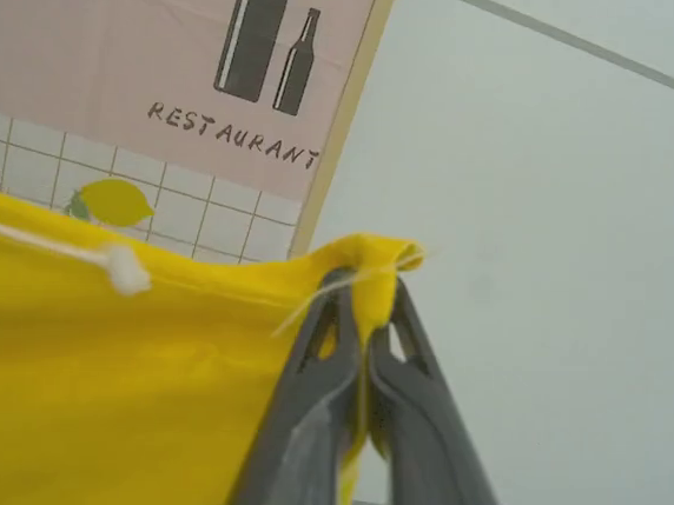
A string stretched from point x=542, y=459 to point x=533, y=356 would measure 22 centimeters.
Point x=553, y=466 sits 105 centimeters from the camera.
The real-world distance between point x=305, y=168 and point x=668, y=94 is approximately 57 centimeters.
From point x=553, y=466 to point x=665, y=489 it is 25 centimeters.
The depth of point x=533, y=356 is 96 centimeters.
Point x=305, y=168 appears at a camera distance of 62 centimeters.
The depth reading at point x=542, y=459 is 104 centimeters.
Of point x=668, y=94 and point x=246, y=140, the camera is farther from point x=668, y=94.
